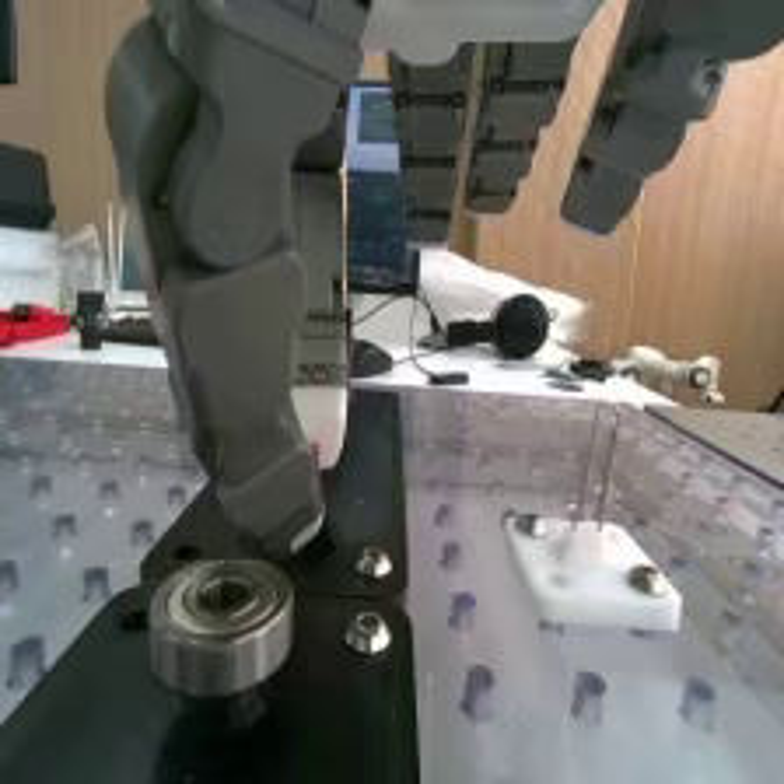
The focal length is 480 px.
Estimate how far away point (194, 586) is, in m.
0.085
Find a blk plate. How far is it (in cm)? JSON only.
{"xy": [351, 719], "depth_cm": 8.4}
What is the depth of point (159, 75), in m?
0.067
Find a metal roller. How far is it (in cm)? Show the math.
Pixel: (218, 621)
Endpoints: (148, 633), (292, 633)
Apparent size = 292 - 148 = 144 px
Actual size ~ 2.3 cm
Distance = focal length * actual size / apparent size = 480 * 2.3 / 144 = 7.7 cm
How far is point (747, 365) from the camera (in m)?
2.670
